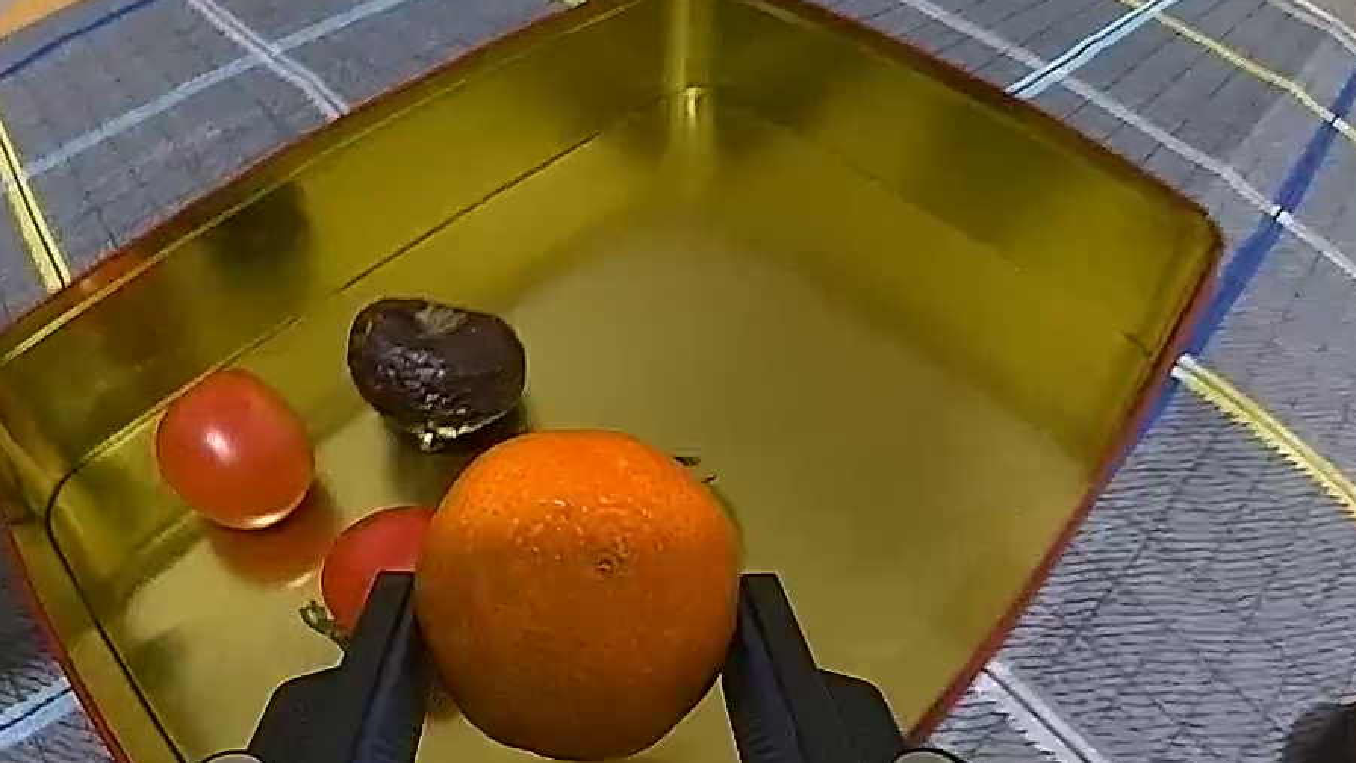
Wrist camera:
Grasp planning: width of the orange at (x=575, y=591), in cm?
The orange at (x=575, y=591): about 3.7 cm.
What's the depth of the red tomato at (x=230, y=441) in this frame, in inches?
Its depth is about 7.0 in.
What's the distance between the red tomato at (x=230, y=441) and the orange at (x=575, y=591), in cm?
Roughly 10.6 cm.
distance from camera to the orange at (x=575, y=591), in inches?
3.9 in or so.
